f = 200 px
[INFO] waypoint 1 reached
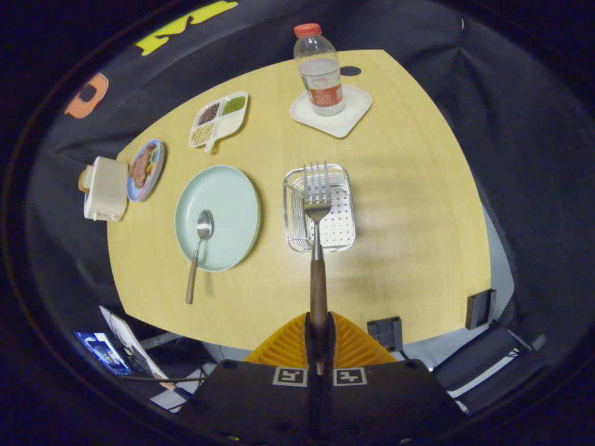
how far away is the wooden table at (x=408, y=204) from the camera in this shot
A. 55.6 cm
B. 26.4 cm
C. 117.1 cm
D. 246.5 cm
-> B. 26.4 cm
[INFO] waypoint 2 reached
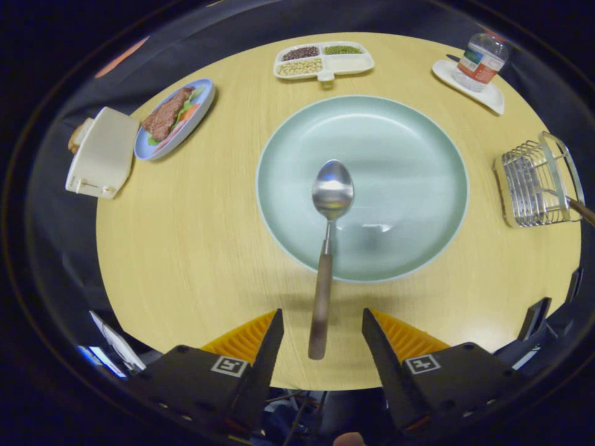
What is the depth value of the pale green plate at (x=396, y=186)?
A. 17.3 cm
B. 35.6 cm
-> A. 17.3 cm
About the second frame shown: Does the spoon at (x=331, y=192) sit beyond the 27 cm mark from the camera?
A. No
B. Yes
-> A. No
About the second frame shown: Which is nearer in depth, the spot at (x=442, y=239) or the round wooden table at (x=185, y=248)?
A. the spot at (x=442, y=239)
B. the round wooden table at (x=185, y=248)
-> A. the spot at (x=442, y=239)
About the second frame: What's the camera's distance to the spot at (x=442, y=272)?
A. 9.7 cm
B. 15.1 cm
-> B. 15.1 cm
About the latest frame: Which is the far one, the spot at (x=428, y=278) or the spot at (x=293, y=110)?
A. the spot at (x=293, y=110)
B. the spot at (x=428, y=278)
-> A. the spot at (x=293, y=110)
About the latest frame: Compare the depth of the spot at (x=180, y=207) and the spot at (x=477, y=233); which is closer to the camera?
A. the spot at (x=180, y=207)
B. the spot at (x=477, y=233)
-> B. the spot at (x=477, y=233)
